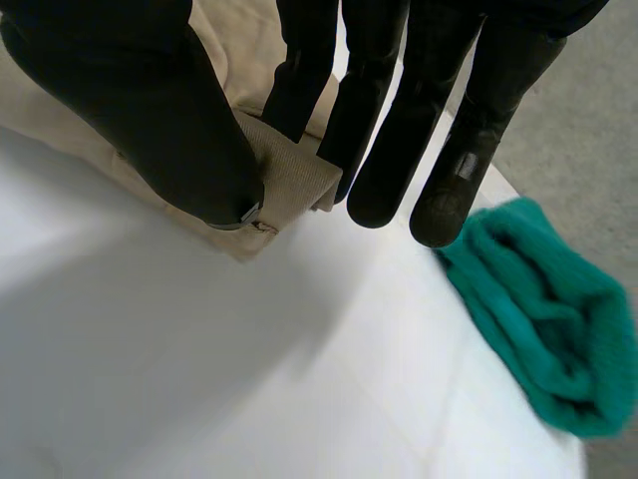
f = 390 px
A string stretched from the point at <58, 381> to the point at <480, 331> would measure 257 millimetres.
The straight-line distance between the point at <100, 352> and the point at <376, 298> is 148 millimetres.
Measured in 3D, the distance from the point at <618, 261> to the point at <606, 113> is 226 millimetres.
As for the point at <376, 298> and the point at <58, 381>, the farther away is the point at <376, 298>.
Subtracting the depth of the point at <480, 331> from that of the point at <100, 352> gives -155 millimetres.
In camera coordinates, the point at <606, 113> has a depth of 535 millimetres.
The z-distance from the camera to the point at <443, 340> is 247 millimetres.
